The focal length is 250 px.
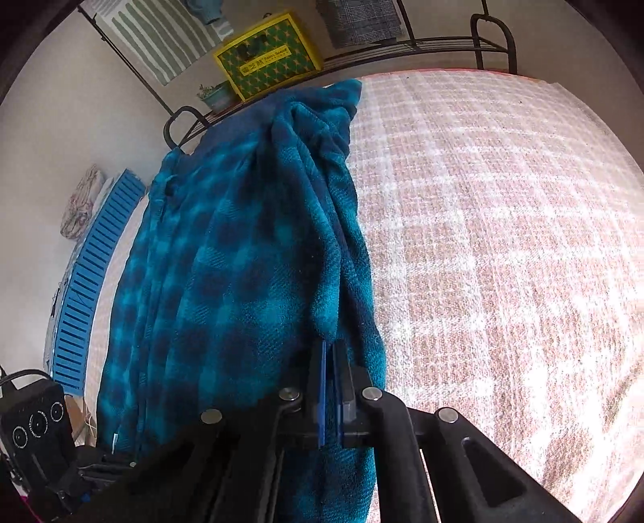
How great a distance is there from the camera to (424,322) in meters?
0.14

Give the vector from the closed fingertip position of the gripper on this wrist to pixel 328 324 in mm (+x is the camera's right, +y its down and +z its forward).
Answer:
(0, -13, 1)

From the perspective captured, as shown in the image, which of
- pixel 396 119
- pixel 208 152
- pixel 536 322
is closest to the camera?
pixel 536 322

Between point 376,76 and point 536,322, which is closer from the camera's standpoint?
point 536,322

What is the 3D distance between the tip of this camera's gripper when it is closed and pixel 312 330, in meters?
0.01

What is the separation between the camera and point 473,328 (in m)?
0.13

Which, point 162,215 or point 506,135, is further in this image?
point 162,215

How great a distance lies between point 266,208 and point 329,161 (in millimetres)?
69

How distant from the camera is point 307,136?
20.7cm

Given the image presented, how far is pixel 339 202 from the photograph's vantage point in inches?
6.88

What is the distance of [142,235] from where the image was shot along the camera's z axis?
29.6cm

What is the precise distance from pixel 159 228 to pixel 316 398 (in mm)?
317

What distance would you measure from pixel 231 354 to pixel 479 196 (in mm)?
221

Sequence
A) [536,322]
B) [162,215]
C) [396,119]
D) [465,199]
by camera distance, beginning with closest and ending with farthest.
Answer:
[536,322] < [465,199] < [396,119] < [162,215]

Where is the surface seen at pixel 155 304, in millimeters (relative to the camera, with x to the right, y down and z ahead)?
(-194, 29, 233)

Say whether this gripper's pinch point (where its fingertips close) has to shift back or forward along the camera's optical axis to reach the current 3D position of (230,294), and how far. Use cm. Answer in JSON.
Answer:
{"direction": "forward", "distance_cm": 5.2}

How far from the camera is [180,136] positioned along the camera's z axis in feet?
4.03

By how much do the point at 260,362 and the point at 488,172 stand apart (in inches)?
9.19

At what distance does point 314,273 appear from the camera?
155mm

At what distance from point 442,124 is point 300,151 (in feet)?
0.53

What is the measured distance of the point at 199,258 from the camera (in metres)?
0.20

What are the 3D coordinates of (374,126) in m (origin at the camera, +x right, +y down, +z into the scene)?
(0.056, -0.176, 0.244)

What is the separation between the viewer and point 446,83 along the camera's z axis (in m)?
0.25

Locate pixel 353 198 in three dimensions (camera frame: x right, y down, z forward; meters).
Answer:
(0.022, -0.061, 0.180)

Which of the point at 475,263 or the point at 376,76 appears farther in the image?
the point at 376,76

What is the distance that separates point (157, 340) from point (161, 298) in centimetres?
5.1

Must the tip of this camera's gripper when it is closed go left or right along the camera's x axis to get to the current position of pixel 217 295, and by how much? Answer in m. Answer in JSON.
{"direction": "left", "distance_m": 0.088}
